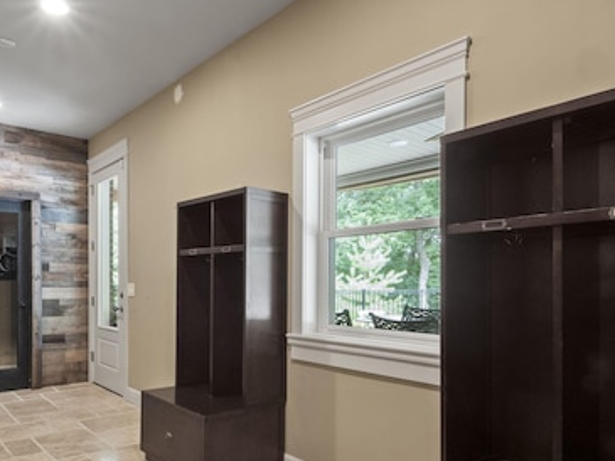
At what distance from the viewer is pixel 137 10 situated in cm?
333

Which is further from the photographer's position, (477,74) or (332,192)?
(332,192)

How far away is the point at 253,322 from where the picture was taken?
2.94 metres

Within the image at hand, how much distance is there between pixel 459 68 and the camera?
2466mm

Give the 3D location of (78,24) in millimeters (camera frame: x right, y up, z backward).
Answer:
(-1579, 1402, -3433)

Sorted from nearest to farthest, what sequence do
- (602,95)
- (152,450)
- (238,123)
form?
(602,95) → (152,450) → (238,123)

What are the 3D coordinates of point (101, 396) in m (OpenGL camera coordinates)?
(-2.20, -1.77, -4.93)

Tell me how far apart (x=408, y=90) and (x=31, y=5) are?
2416mm

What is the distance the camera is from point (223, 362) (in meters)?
3.22

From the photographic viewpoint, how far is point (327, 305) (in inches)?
122

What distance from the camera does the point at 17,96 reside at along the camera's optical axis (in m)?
4.57

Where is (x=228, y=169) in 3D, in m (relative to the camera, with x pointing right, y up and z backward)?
(-0.60, 0.44, -3.76)

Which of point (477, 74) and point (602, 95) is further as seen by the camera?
point (477, 74)

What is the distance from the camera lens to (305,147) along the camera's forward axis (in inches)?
124

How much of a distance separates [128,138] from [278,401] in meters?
3.32

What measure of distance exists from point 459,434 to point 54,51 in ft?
12.4

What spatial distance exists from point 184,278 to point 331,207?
3.72 ft

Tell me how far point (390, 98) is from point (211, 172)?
5.46ft

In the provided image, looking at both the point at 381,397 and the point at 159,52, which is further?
the point at 159,52

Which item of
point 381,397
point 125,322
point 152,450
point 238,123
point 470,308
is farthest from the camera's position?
point 125,322

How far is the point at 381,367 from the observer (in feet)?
8.48

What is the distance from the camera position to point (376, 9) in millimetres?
2857

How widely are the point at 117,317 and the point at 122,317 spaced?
0.15m
